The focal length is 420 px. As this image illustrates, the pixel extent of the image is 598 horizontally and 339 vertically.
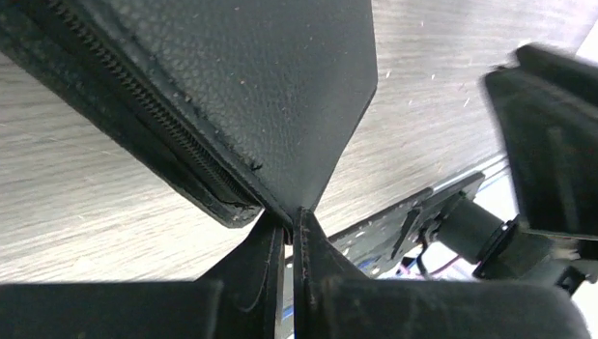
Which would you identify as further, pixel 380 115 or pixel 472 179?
pixel 472 179

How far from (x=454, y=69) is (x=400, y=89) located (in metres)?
0.071

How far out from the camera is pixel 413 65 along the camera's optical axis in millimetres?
255

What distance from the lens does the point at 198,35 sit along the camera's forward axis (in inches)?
3.61

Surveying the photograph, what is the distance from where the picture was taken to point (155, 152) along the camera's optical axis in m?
0.102

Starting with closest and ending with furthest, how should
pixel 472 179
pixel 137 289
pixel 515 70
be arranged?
pixel 137 289, pixel 515 70, pixel 472 179

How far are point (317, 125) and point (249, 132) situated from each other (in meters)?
0.041

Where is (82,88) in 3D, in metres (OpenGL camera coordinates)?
(-0.045, 0.017, -0.085)

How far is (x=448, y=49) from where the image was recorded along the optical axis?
0.915ft

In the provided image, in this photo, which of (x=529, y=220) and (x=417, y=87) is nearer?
(x=529, y=220)

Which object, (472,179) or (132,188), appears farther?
(472,179)

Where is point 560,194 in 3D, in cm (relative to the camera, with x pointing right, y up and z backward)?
(12.3, -1.2, -19.7)

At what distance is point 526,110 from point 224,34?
150mm

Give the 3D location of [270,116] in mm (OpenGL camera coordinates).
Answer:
(-8, 15, -119)

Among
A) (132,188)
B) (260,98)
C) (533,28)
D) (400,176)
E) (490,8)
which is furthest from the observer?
(533,28)

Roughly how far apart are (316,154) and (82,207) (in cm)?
8.1

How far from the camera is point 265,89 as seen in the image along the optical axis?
0.376ft

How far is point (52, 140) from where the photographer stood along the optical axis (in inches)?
4.64

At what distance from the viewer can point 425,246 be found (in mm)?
506

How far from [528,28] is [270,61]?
355 mm

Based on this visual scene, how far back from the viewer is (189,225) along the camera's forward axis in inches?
7.27

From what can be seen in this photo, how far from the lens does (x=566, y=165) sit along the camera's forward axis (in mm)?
187

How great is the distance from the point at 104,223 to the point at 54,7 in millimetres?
94
